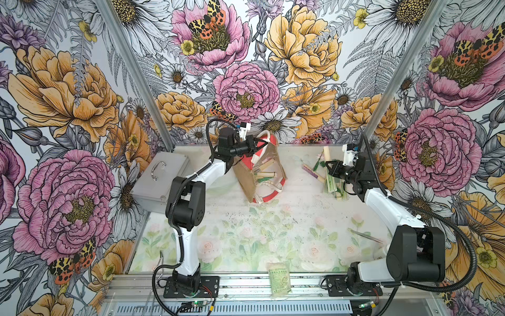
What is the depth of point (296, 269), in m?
0.798
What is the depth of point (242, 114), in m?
1.105
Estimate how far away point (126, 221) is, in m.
0.856
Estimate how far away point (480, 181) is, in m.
0.606
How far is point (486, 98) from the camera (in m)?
0.592
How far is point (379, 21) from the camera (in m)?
0.788
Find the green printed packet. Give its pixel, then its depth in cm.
(279, 272), 76.3 cm
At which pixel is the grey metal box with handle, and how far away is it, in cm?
(151, 191), 85.9 cm
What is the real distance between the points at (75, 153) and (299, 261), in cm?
87.3
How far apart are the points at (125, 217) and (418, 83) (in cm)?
136.2
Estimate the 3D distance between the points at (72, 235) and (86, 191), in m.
0.138
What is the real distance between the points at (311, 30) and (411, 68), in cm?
47.4
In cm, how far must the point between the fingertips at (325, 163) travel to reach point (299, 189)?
22.5
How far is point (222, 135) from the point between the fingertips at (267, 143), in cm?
22.6
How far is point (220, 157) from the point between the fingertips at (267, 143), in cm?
23.8
